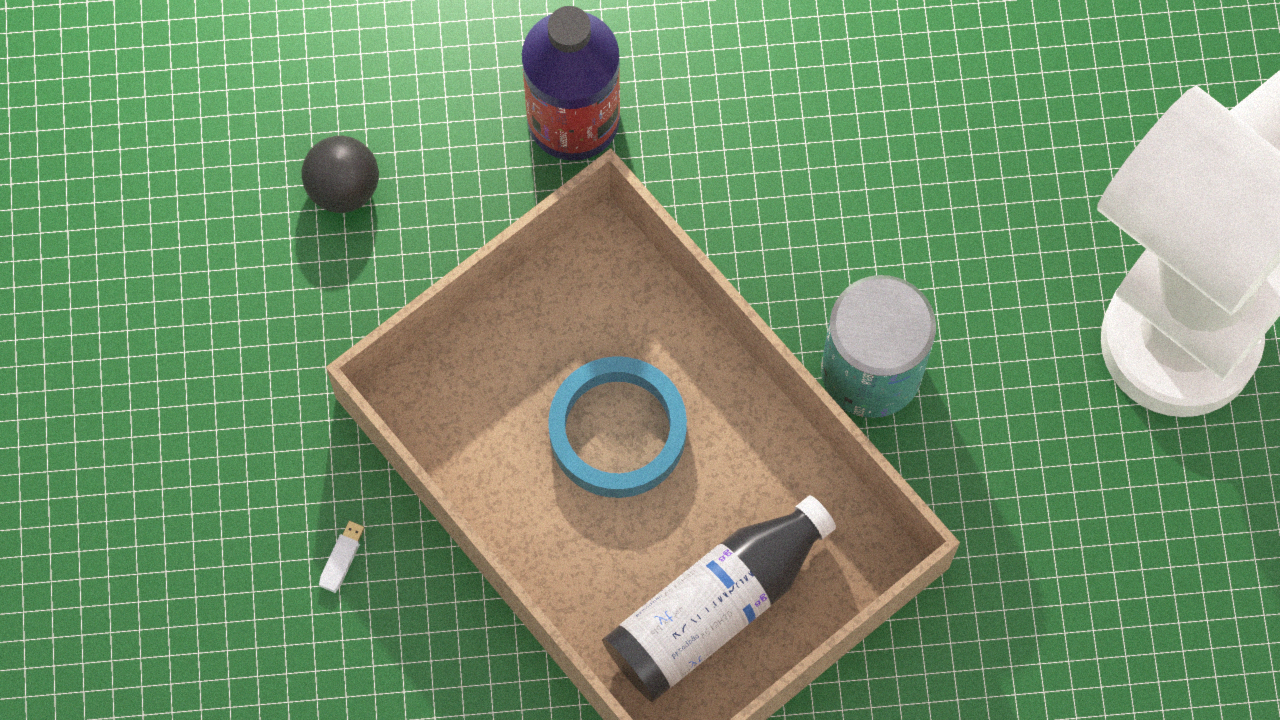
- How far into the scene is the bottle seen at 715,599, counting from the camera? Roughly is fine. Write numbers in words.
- two hundred six centimetres
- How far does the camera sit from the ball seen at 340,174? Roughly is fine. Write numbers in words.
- two hundred sixteen centimetres
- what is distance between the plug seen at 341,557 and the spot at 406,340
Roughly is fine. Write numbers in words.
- sixteen centimetres
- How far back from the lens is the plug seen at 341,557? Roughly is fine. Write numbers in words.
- two hundred twelve centimetres
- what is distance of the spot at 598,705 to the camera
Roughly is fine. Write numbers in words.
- two hundred seven centimetres
